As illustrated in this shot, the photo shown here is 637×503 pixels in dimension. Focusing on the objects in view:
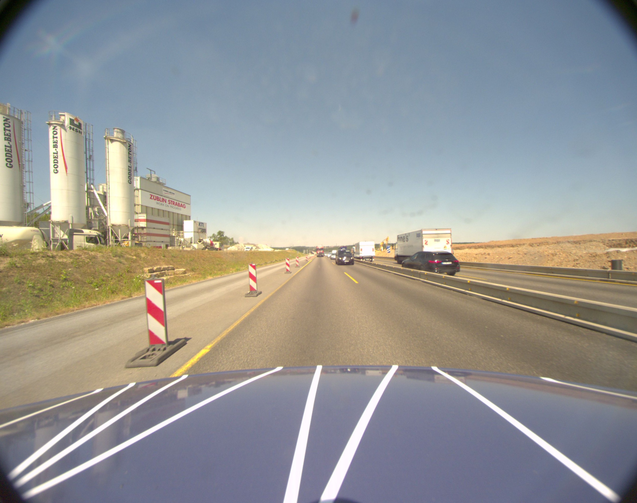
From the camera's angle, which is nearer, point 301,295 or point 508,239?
point 301,295

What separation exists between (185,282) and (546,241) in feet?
184

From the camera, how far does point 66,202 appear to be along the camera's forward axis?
27.1 m

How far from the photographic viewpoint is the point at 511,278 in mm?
12055

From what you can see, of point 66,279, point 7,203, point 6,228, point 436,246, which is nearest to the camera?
point 66,279

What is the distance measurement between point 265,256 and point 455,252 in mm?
38557

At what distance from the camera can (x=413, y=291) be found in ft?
29.7

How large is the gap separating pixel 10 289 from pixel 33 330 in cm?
554

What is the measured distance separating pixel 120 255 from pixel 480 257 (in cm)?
3350

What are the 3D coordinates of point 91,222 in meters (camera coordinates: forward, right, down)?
(30.12, -30.70, -4.28)

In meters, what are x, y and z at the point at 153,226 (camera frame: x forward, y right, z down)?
(44.01, -32.62, -5.36)

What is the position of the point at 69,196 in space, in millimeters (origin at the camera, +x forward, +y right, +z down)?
(27307, -30495, -7035)

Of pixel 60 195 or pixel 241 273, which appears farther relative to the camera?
pixel 60 195

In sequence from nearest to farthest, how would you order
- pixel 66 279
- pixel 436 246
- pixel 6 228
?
pixel 66 279 → pixel 436 246 → pixel 6 228

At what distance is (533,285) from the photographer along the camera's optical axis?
973cm

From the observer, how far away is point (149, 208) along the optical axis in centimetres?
4745

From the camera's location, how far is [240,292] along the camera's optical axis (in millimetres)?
10066

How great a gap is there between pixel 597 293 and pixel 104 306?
17704mm

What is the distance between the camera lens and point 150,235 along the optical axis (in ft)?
141

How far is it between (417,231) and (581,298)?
13479 mm

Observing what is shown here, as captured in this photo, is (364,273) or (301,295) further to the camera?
(364,273)

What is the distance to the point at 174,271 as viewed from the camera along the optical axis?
59.1ft

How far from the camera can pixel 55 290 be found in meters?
9.65
